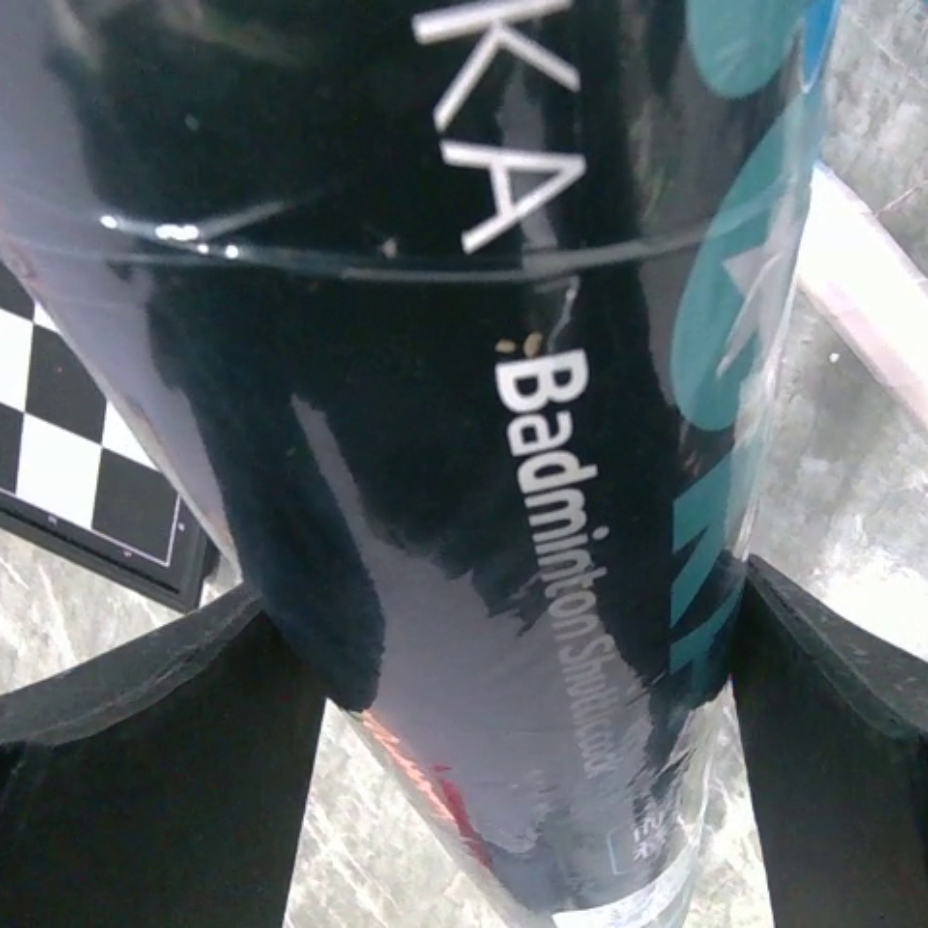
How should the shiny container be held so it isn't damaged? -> Grip it gently around its sides, without squeezing hard enough to dent it.
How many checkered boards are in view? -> Just one.
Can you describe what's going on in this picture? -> A glossy black tube labelled for badminton shuttlecocks fills the middle of the view, between two dark gripper fingers. Behind it are a grey marbled surface, part of a black and white checkered board on the left, and a pale pinkish-white object on the right.
